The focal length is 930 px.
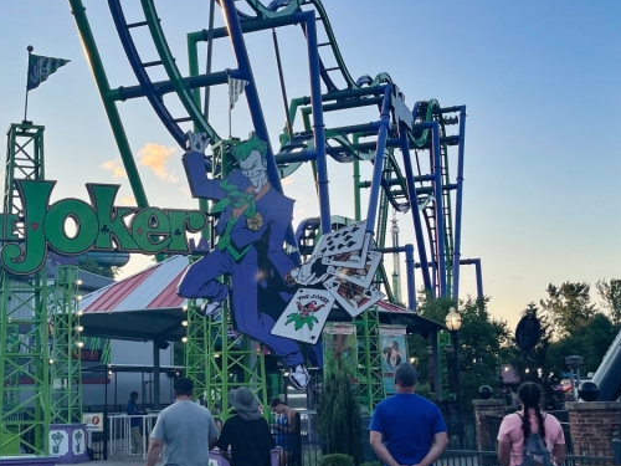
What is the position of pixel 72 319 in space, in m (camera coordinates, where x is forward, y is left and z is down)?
(22.20, 5.76, 2.10)

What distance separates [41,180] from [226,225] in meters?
3.04

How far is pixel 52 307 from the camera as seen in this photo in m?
22.0

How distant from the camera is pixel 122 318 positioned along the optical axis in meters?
28.0

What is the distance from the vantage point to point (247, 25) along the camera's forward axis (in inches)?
1193

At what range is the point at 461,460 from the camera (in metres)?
12.7

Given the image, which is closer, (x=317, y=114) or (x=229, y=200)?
(x=229, y=200)

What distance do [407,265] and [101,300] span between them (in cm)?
2516

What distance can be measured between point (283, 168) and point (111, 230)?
17.3 metres

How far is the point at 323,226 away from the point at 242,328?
15592 millimetres

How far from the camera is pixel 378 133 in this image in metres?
38.1

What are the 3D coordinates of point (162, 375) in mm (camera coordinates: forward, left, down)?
(41793, 6718, 6441)

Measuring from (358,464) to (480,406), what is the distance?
31.5ft

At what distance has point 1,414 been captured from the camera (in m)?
14.4

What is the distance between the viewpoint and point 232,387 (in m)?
14.2

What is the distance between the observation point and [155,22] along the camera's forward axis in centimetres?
2530

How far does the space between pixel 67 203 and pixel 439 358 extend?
24.3m

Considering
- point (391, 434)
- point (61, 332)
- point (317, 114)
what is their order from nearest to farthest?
point (391, 434)
point (61, 332)
point (317, 114)

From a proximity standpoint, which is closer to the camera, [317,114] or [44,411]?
[44,411]

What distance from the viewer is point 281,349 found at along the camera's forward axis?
14.0 m

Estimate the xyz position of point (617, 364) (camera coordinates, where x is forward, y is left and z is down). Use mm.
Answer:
(25216, -7959, 3421)

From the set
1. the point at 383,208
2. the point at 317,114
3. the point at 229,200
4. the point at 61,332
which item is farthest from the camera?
the point at 383,208

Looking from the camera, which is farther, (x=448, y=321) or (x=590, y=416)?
(x=448, y=321)
